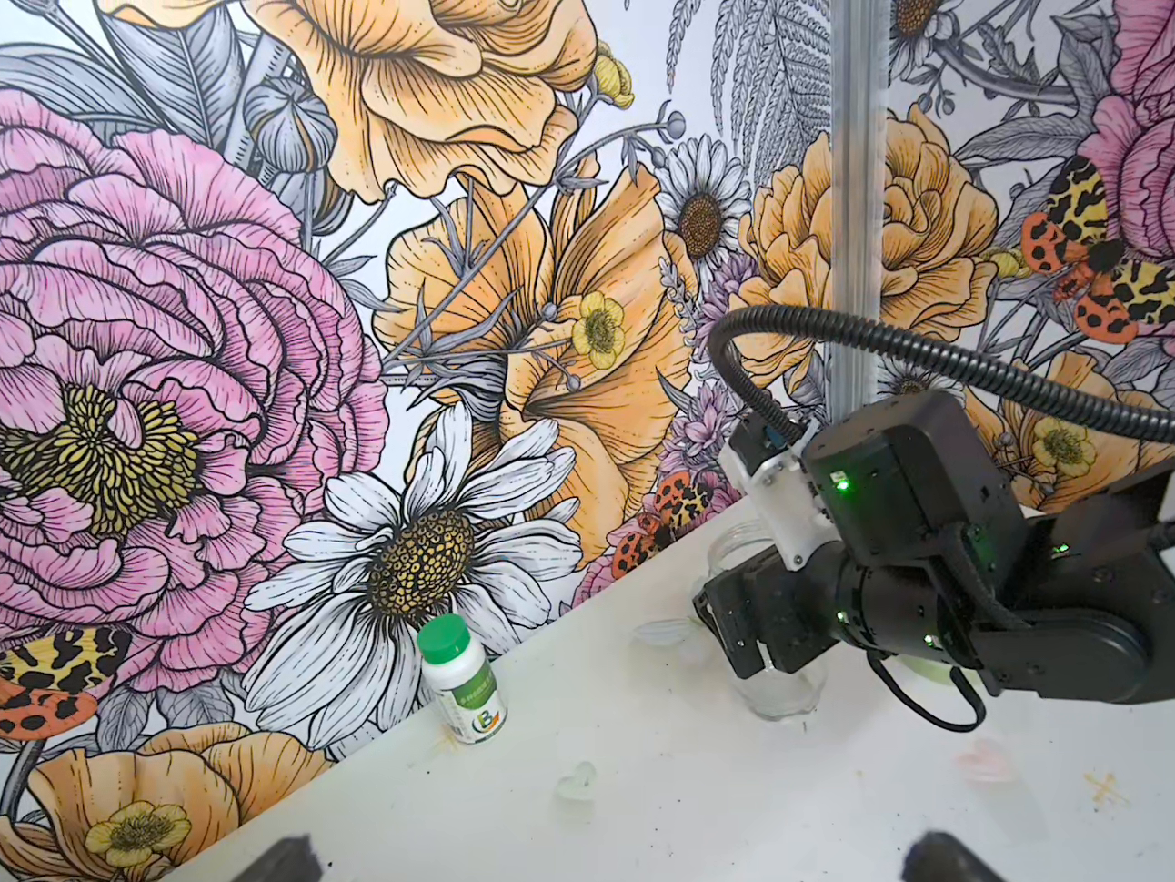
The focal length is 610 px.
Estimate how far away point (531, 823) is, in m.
0.462
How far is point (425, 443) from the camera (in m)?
0.506
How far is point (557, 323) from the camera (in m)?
0.538
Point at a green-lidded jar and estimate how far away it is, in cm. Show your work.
Position in the image: (454, 661)
Edges: (432, 620), (489, 735)
Apparent size = sqrt((489 - 432)^2 + (735 - 620)^2) = 128 px
Physical size ≈ 10.7 cm
Depth = focal length * physical size / apparent size = 610 * 10.7 / 128 = 51.0 cm
